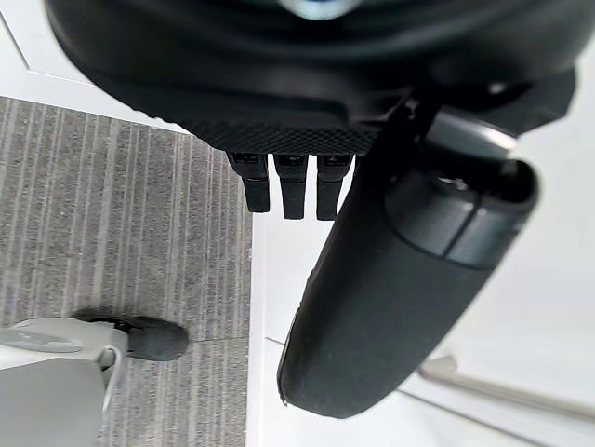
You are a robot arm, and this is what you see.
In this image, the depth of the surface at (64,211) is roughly 50 cm.
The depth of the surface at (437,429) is 18 cm.
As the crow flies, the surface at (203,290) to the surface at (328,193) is 51 cm.
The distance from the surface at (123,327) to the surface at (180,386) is 16 cm.
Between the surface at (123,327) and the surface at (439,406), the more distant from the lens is the surface at (123,327).
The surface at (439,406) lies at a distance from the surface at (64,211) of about 64 cm.
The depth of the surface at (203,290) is 58 cm.
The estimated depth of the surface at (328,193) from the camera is 14 cm.
